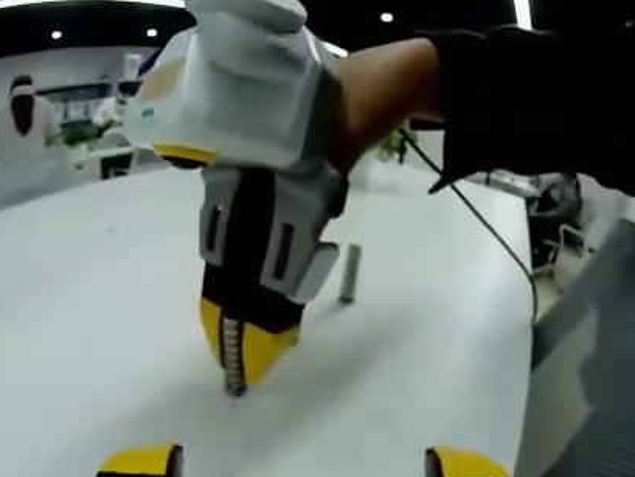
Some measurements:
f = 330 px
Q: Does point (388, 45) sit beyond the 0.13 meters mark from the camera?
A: yes
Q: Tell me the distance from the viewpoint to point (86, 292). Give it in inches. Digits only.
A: 11.4
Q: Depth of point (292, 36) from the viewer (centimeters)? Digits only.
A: 11.1
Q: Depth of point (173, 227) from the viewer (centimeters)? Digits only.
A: 50.7
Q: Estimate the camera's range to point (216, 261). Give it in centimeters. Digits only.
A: 18.1
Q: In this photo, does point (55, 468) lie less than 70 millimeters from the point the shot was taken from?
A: no
